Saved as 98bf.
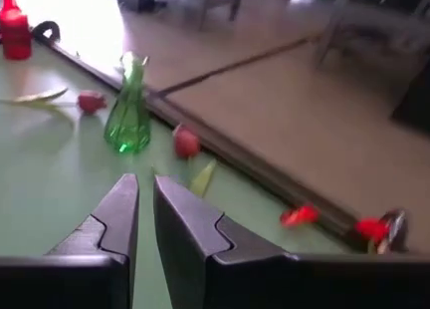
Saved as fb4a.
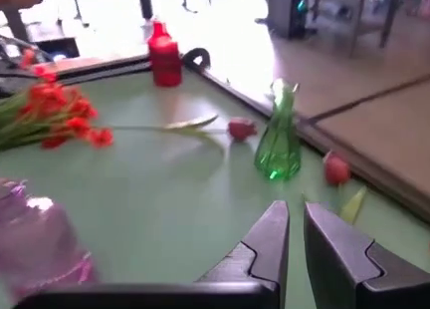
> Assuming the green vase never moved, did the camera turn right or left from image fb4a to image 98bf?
right
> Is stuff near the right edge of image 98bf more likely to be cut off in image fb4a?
yes
